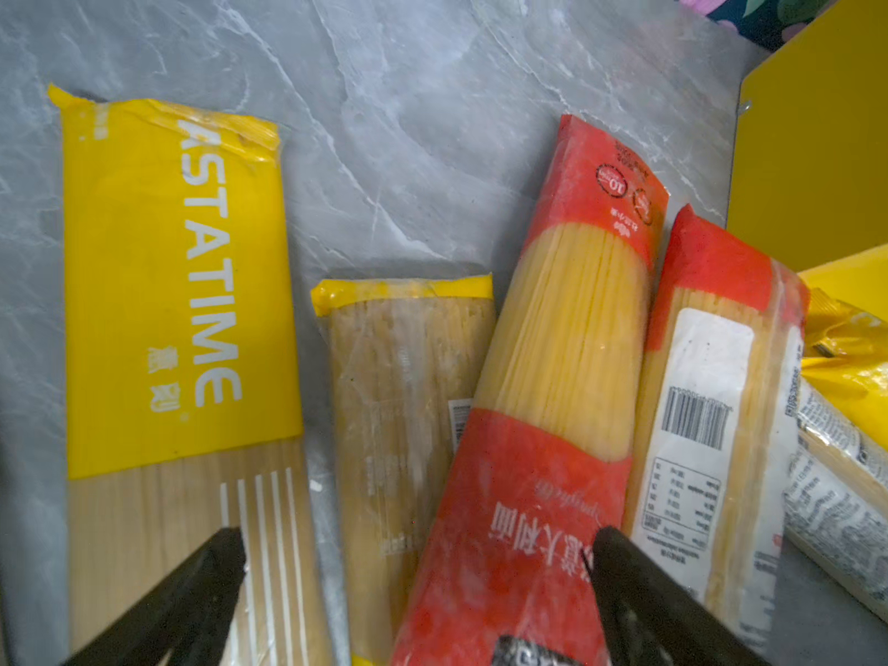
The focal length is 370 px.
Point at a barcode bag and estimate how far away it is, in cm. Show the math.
Location: (722, 362)
Edges: (637, 416), (797, 439)
Span in pixels = √((797 − 637)² + (439 − 416)²) = 162 px
True span ≈ 7.5 cm
Distance from the camera = focal length × true span / span in pixels = 370 × 7.5 / 162 = 17.1 cm
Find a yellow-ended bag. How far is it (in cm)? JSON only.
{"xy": [859, 366], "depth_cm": 21.0}
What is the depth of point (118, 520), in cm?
12.2
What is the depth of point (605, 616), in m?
0.090
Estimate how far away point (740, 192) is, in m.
0.273
